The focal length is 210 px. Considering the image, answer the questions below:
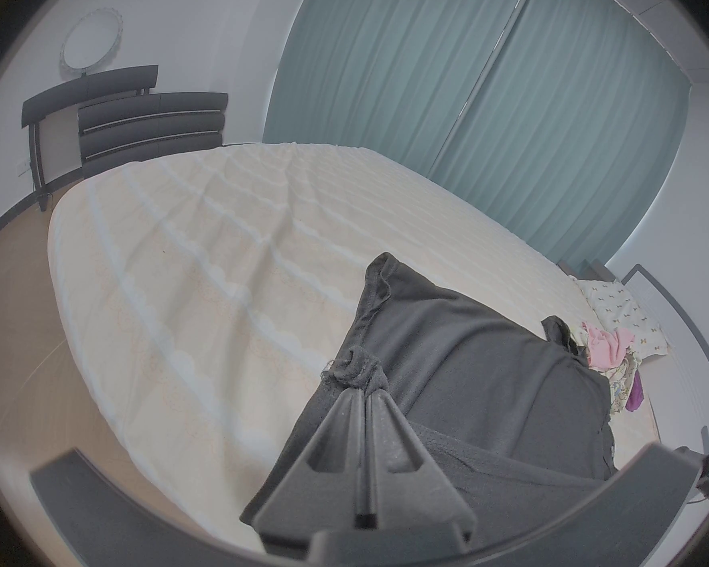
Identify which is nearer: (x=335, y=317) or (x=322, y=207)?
(x=335, y=317)

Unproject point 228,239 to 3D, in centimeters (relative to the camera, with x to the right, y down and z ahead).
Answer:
(-15.0, -5.2, 22.3)

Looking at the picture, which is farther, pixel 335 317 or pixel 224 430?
pixel 335 317

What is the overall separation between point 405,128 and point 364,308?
163.0 cm

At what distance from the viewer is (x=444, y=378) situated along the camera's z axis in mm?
179

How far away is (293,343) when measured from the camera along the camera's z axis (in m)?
0.171

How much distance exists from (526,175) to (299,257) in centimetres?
166.9

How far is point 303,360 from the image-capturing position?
0.532 ft

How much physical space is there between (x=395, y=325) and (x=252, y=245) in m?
0.185

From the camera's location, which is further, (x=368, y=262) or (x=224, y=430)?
(x=368, y=262)

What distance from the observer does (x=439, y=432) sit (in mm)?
137

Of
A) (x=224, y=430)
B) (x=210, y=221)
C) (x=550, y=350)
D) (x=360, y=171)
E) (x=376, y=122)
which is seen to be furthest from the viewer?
(x=376, y=122)

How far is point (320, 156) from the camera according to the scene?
64.1 cm

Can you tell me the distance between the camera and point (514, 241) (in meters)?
0.854

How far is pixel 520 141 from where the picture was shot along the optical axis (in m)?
0.979

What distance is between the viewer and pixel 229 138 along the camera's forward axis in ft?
5.057

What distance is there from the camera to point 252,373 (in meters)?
0.139

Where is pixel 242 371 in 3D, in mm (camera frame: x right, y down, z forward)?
(-83, 64, 137)

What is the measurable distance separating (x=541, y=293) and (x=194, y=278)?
0.785 meters

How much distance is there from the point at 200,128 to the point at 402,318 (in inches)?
81.33

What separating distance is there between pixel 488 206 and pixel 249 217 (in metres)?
1.618

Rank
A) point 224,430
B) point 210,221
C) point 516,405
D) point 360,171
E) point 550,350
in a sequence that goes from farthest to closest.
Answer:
point 360,171
point 550,350
point 210,221
point 516,405
point 224,430

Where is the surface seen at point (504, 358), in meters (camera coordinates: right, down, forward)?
(0.196, 0.099, 0.225)
